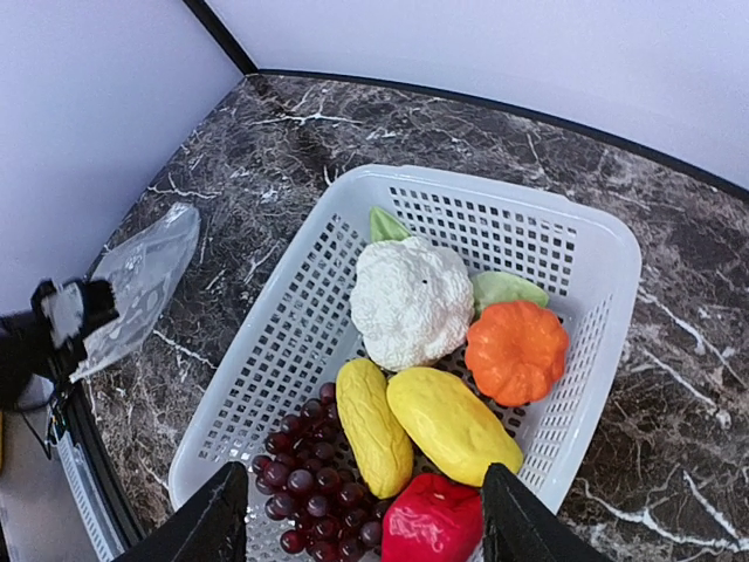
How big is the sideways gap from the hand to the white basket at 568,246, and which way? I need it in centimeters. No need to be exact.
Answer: It comes to 15 cm to the right.
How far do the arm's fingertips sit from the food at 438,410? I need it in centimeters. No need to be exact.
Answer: About 19 cm straight-line.
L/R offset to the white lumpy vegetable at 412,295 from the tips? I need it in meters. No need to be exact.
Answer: 0.04 m to the right or so.
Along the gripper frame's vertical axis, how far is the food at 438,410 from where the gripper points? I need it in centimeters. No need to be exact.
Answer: It's 11 cm down in the gripper's frame.
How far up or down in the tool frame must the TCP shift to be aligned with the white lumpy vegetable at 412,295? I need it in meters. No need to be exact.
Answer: Go 0.05 m down.
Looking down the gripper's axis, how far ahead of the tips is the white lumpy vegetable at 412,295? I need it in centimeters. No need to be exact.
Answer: 21 cm along the approach axis.
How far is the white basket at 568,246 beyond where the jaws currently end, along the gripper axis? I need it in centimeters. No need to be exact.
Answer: 19 cm forward.
